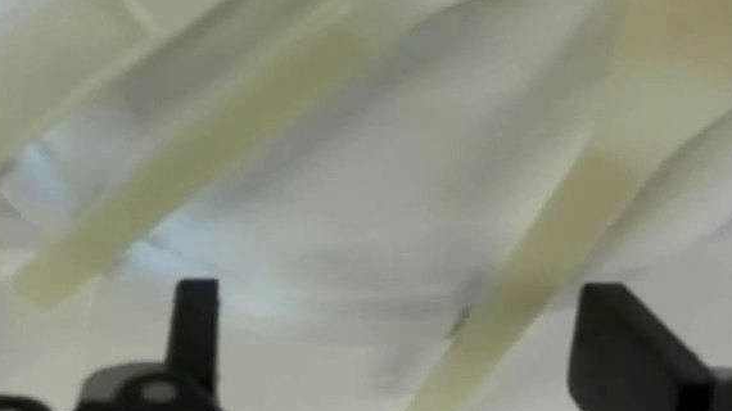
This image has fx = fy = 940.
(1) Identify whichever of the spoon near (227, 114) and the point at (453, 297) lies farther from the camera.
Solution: The point at (453, 297)
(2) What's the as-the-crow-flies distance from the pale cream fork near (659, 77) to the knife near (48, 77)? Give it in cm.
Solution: 9.8 cm
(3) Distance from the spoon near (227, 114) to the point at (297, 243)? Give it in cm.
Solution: 4.1 cm
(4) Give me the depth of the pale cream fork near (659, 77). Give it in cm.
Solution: 15.7 cm
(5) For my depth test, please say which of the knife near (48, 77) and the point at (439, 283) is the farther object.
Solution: The point at (439, 283)
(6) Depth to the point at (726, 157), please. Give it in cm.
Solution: 17.1 cm
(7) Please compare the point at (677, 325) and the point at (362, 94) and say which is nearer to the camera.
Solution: The point at (362, 94)
